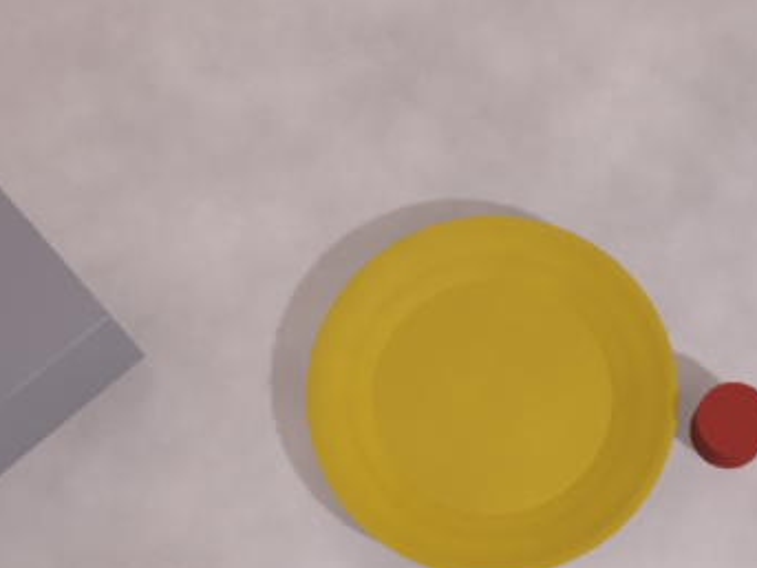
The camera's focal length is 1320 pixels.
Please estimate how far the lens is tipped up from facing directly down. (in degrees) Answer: 20°
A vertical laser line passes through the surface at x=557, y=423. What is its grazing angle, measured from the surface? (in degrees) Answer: 90°
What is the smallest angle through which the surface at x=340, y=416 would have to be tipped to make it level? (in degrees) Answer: 24°
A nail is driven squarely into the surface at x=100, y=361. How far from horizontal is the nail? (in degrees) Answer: 0°
